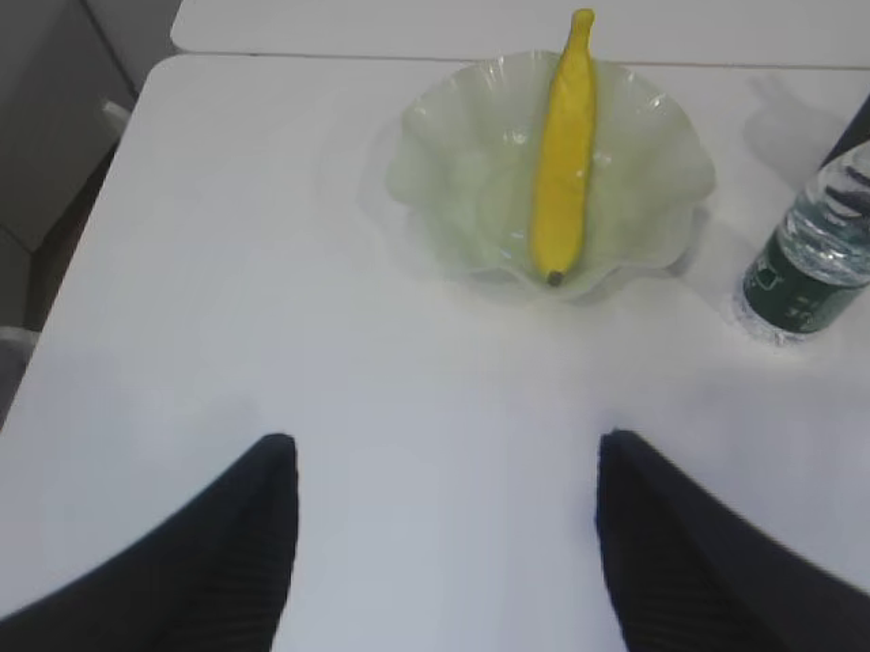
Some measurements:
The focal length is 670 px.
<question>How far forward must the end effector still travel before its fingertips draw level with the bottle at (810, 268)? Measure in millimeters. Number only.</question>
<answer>253</answer>
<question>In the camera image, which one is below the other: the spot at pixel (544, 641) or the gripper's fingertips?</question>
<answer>the spot at pixel (544, 641)</answer>
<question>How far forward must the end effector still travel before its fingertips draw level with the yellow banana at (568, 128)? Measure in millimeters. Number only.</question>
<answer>393</answer>
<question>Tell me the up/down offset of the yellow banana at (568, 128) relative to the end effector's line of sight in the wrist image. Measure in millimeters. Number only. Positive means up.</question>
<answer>+18</answer>
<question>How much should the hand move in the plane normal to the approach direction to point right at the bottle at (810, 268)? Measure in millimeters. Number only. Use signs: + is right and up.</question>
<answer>[+202, -42]</answer>
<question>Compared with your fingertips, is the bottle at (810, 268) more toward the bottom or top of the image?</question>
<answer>top</answer>
